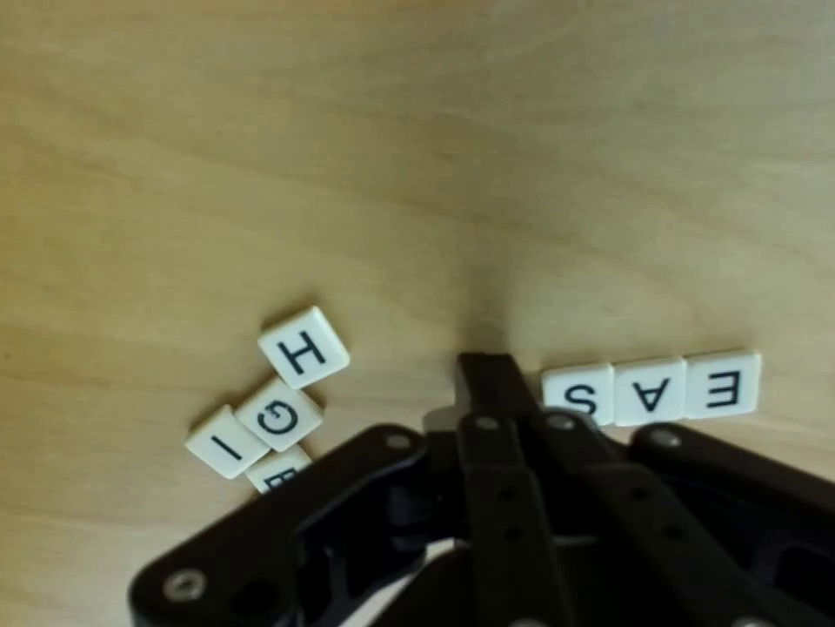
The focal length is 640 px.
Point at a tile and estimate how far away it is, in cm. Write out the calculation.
Pixel: (301, 345)
Opposite edges: (273, 366), (335, 333)
Size in the image = sqrt((335 - 273)^2 + (366 - 333)^2) = 70 px
Actual size ≈ 1.9 cm
Depth = focal length * actual size / size in the image = 640 * 1.9 / 70 = 17.4 cm
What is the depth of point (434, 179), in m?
0.150
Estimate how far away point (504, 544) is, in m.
0.086
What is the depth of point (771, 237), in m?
0.155
